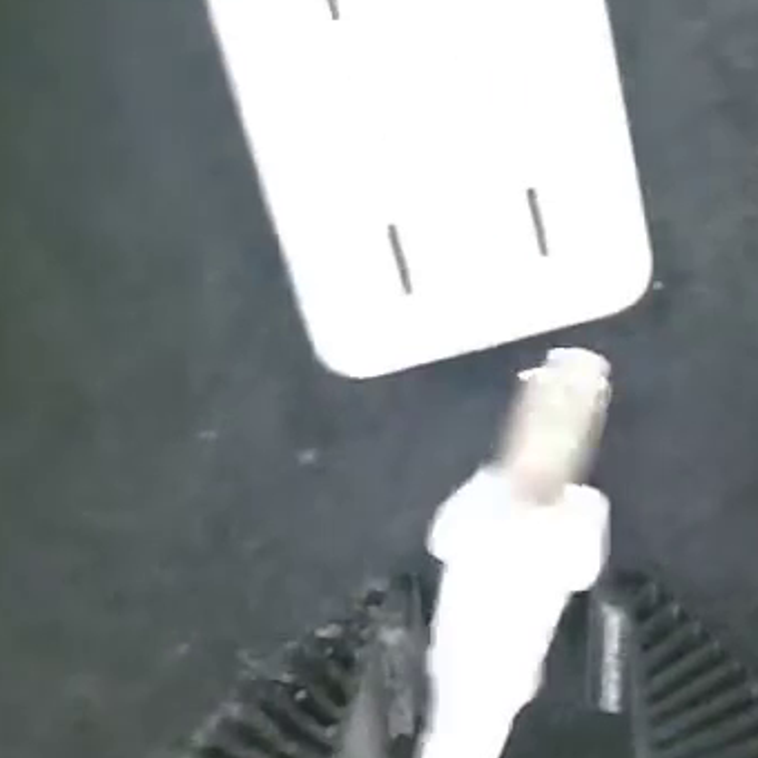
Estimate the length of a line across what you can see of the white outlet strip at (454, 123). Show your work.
Physical size: about 3.0 cm
Endpoints: (258, 169), (621, 85)
Apparent size = sqrt((621 - 258)^2 + (169 - 85)^2) = 373 px
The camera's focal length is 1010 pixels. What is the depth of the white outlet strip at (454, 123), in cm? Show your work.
Depth = focal length * physical size / apparent size = 1010 * 3.0 / 373 = 8.1 cm
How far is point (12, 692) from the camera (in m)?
0.111
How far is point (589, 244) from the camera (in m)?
0.086
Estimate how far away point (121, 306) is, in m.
0.099
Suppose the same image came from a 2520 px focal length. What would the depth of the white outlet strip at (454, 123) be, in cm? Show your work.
Depth = focal length * physical size / apparent size = 2520 * 3.0 / 373 = 20.3 cm
